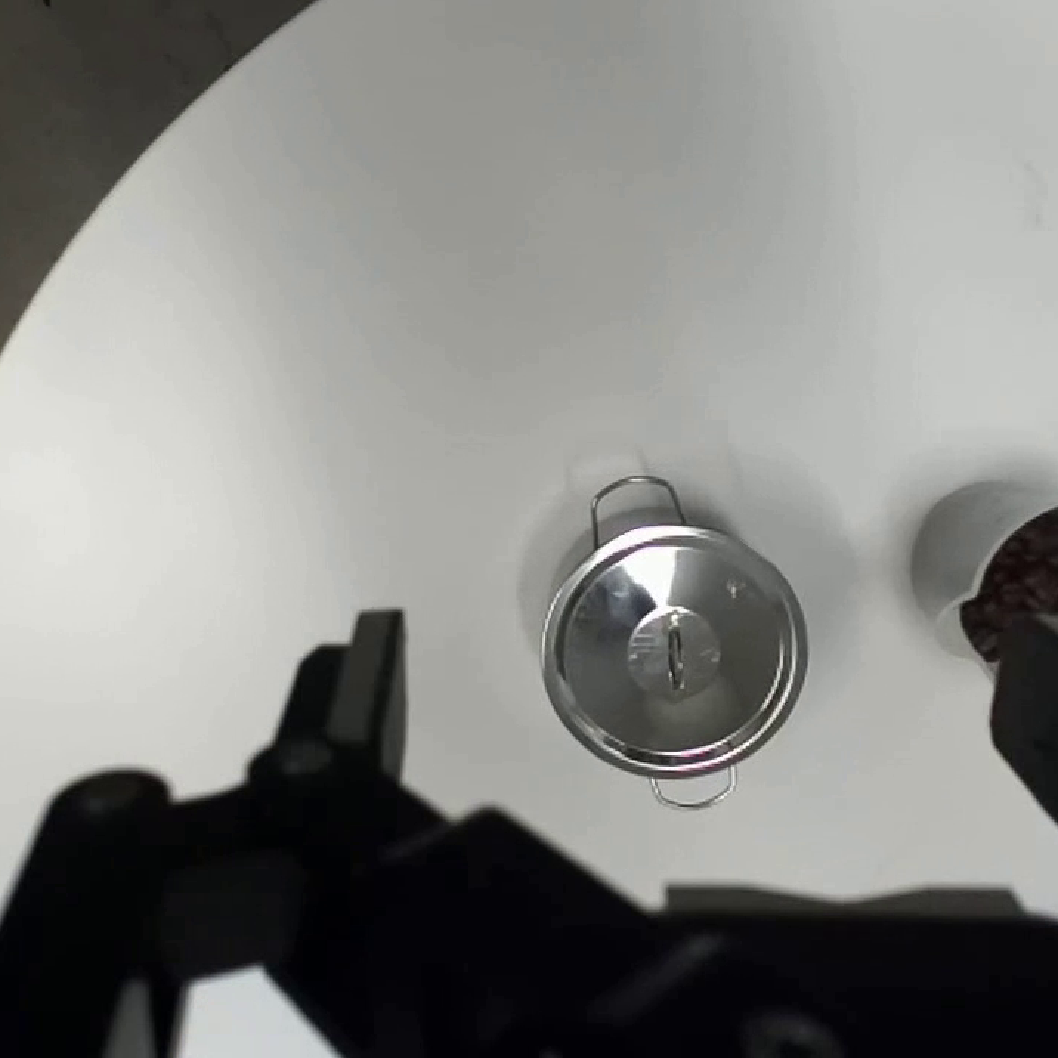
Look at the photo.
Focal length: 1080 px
* **object width the lid seen at x=605, y=658:** 10.1 centimeters.
* **the lid seen at x=605, y=658 to the thin central knob seen at x=674, y=650 dist:** 2.7 centimeters.
